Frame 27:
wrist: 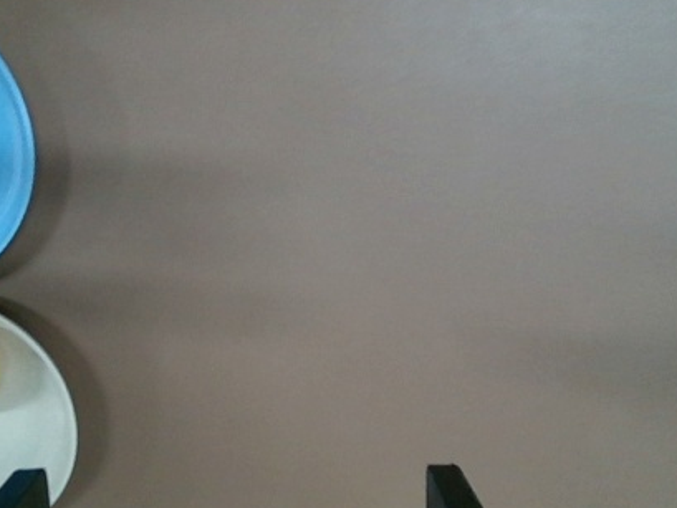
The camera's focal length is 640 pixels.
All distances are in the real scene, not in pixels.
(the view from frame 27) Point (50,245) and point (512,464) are 14 in apart.
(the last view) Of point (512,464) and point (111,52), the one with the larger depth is point (512,464).
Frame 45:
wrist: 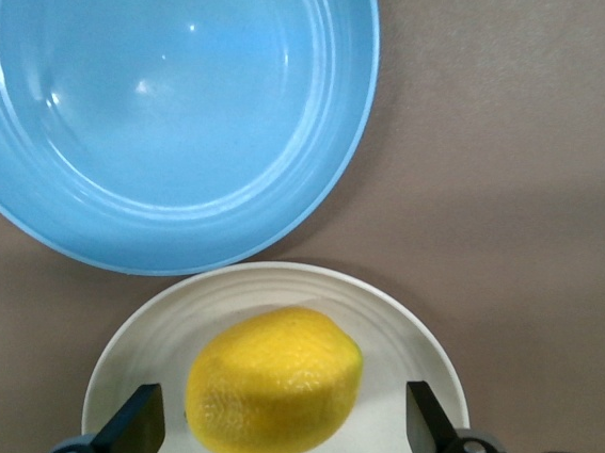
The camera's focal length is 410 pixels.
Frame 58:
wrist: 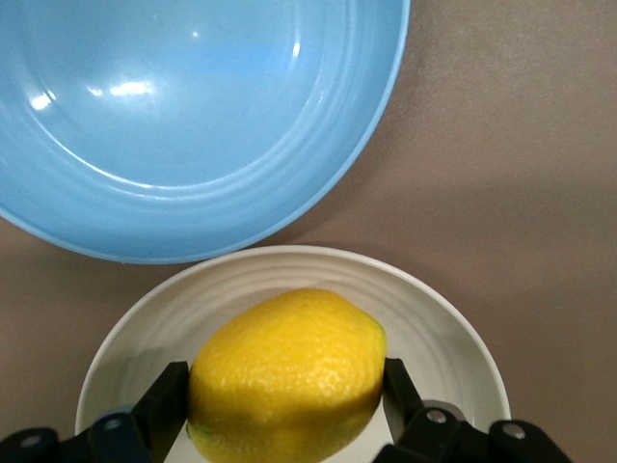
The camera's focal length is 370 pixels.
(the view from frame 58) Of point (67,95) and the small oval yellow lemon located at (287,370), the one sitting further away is point (67,95).
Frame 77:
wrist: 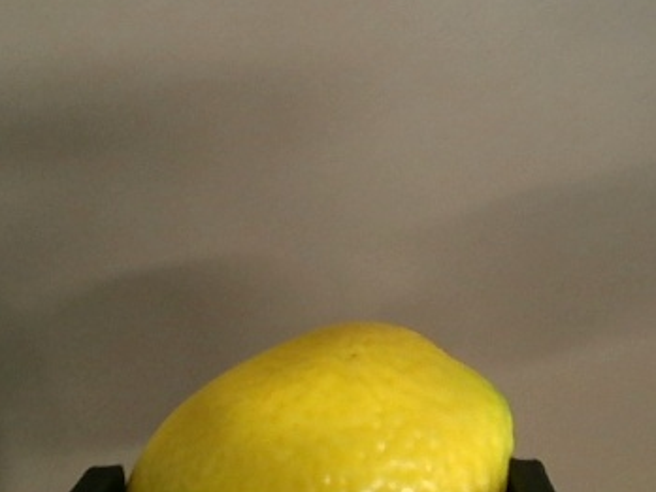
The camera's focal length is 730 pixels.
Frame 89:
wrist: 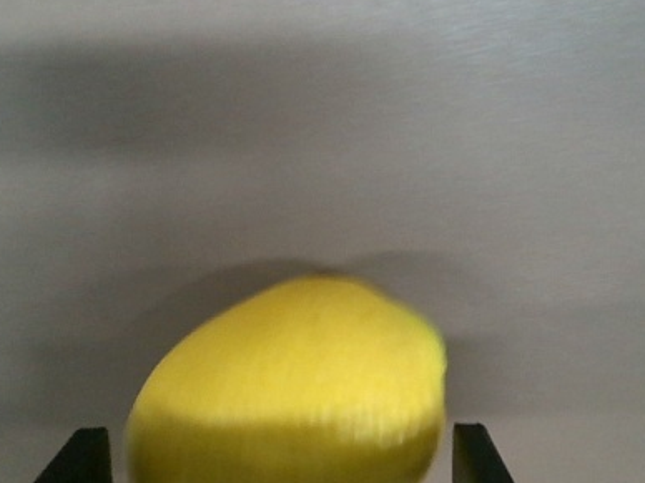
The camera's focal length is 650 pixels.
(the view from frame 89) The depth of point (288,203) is 7 in.
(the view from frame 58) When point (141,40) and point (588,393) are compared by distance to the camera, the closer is point (141,40).
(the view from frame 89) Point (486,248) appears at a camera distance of 7 in.
